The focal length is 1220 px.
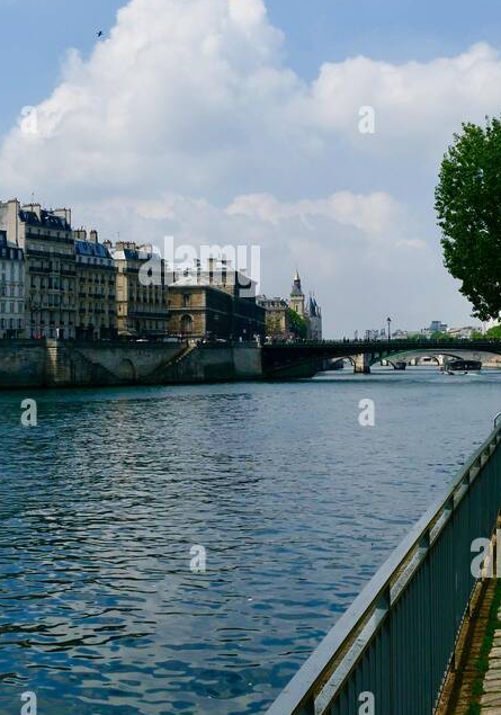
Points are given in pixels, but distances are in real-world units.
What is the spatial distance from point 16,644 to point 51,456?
25.1 metres

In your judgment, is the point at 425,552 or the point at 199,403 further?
the point at 199,403

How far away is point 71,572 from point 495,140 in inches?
2428

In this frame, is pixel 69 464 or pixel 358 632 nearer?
pixel 358 632

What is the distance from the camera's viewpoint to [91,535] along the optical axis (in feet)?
72.7

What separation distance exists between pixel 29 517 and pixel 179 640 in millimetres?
11214

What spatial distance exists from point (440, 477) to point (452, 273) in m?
47.9

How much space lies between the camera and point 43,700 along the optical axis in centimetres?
1175

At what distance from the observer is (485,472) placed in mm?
11167

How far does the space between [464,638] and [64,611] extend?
278 inches

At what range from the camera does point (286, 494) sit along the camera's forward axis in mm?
27808

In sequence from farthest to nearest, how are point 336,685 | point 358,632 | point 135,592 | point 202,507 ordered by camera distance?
1. point 202,507
2. point 135,592
3. point 358,632
4. point 336,685

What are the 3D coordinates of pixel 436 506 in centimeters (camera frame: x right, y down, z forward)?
(113, 91, 756)

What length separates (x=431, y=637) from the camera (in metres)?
7.17

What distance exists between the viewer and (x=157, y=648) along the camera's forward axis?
44.8ft

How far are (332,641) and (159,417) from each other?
57533mm

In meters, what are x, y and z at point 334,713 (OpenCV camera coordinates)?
(0.28, 1.20, 4.19)

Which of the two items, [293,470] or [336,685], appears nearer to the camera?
[336,685]

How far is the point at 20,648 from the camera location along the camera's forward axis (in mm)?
13762

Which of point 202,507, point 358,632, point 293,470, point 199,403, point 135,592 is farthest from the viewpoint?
point 199,403

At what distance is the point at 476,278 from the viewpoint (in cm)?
7622

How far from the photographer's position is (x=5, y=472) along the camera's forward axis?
110 feet

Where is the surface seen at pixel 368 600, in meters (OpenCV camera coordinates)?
(0.51, 1.05, 5.31)
